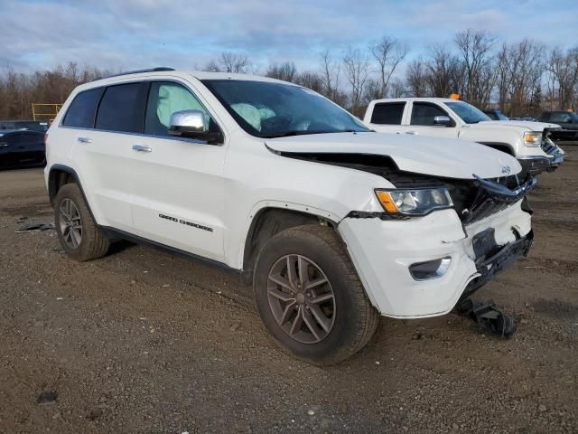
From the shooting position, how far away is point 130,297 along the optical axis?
4301mm

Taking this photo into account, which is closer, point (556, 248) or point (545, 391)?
point (545, 391)

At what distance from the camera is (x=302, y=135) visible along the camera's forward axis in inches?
138

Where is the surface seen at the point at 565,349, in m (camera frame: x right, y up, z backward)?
(1.83, -0.87, -3.26)

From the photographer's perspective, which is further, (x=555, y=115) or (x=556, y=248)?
(x=555, y=115)

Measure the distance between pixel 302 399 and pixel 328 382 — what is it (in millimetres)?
242

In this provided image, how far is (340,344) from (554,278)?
279cm

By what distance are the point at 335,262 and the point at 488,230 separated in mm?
1053

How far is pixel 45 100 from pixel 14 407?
57231mm

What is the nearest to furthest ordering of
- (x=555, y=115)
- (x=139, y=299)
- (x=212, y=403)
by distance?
(x=212, y=403) < (x=139, y=299) < (x=555, y=115)

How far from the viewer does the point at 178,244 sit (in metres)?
3.86

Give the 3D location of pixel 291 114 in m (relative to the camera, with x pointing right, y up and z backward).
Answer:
(0.02, 0.80, -3.88)

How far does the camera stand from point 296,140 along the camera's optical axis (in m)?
3.21

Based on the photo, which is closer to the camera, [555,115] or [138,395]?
[138,395]

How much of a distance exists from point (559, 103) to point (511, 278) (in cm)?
7510

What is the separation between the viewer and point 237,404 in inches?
107

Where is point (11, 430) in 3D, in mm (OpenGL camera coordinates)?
(-1394, -1072, -2480)

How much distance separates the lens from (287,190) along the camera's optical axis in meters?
2.98

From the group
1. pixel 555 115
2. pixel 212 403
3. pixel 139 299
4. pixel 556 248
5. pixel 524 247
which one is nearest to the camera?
pixel 212 403

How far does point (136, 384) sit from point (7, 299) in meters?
2.03

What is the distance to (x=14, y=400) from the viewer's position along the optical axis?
275 centimetres

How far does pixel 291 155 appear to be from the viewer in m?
3.12

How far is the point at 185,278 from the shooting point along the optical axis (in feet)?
15.6
